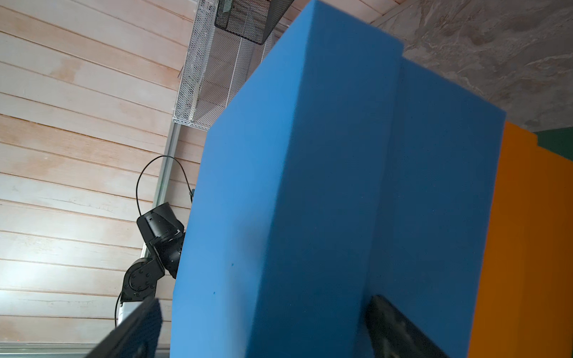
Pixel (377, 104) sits 8.8 centimetres from the camera.
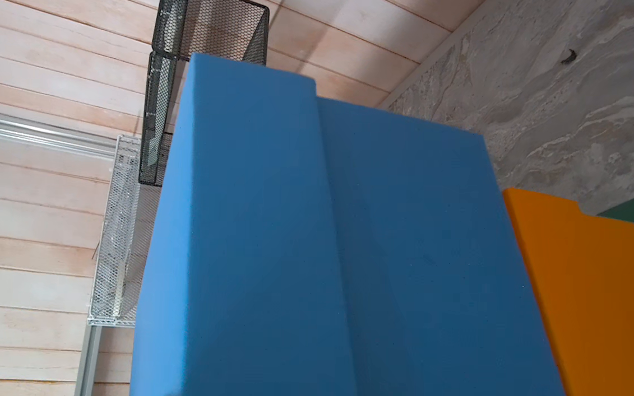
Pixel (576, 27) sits 42.4 centimetres from the camera.
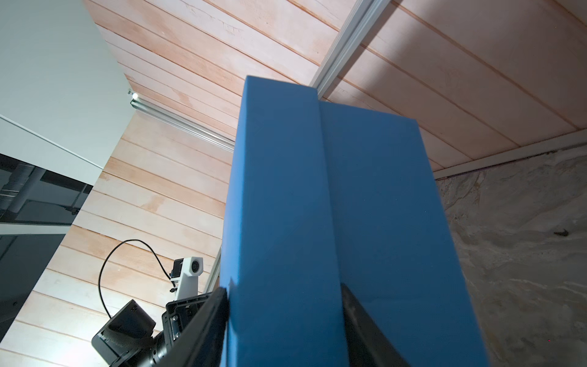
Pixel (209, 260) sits 70.2 centimetres from the camera.
